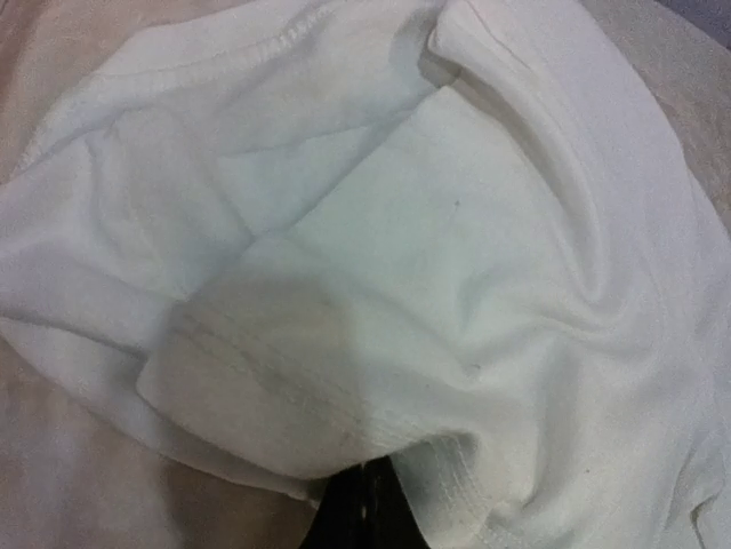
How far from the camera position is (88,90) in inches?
4.00

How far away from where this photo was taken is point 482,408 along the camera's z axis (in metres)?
0.11

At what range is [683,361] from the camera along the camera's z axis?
0.411 ft

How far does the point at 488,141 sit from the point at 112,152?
0.13 meters

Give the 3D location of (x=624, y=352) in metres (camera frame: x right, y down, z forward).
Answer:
(0.098, 0.031, 0.120)

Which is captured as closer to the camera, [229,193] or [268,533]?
[268,533]

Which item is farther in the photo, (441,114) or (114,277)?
(441,114)

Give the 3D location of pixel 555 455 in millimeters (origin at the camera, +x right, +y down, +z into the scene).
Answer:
(65, 63, 110)

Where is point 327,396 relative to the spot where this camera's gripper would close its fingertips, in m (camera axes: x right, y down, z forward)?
(-0.010, -0.019, 0.006)

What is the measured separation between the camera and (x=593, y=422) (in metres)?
0.11

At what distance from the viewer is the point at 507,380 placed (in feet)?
0.37

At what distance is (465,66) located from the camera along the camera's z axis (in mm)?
129

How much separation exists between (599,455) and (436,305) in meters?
0.09

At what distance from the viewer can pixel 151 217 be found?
101mm

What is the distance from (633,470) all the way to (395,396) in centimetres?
11.0

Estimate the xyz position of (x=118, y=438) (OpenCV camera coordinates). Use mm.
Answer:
(-68, 47, 86)

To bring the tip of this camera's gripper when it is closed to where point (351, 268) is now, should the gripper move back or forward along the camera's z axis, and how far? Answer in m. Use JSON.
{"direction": "forward", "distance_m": 0.018}

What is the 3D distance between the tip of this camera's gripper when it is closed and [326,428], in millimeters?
15

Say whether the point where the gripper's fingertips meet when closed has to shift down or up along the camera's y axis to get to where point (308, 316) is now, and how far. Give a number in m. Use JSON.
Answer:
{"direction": "up", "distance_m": 0.040}

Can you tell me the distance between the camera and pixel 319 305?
10.6 centimetres

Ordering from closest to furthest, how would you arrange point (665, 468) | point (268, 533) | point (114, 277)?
point (268, 533)
point (114, 277)
point (665, 468)

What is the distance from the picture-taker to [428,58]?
0.428 feet

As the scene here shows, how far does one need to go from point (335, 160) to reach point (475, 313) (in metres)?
0.06

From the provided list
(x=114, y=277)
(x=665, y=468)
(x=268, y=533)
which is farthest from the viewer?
(x=665, y=468)

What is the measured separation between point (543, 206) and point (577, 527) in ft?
0.40

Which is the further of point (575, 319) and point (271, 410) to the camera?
point (575, 319)

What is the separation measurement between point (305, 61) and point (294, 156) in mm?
39
